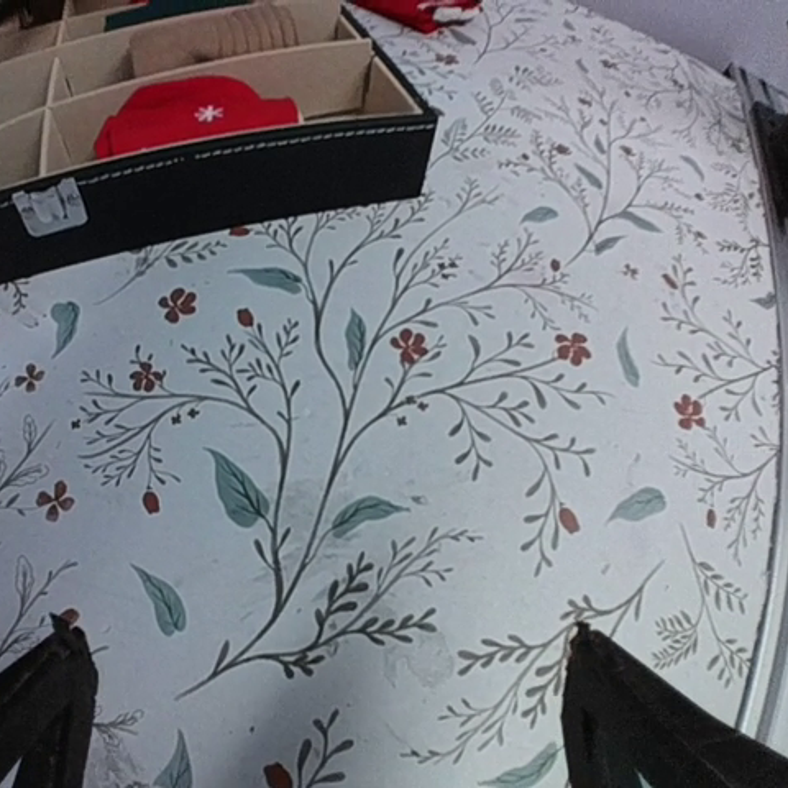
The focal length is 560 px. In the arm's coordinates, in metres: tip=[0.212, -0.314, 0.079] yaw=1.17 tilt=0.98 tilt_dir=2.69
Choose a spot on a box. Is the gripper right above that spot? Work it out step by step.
Box: pixel (36, 91)
Where the gripper would land: (310, 677)
Gap right in the image ≈ -0.157 m
Gap up in the image ≈ 0.268 m
Image right, in the arm's axes = (cos(yaw), sin(yaw)) = (cos(1.17), sin(1.17)) = (0.390, 0.921)
Image up, in the arm's axes = (-sin(yaw), cos(yaw)) = (-0.921, 0.390)
Move = gap right · image right + gap up · image up = -0.157 · (0.390, 0.921) + 0.268 · (-0.921, 0.390) = (-0.308, -0.040) m
Target = tip + move = (0.212, -0.314) + (-0.308, -0.040) = (-0.096, -0.354) m
Distance to move = √((-0.308)² + (-0.040)²) = 0.311 m
Lined up (within 0.02 m)? 0.311 ≥ 0.02, so no
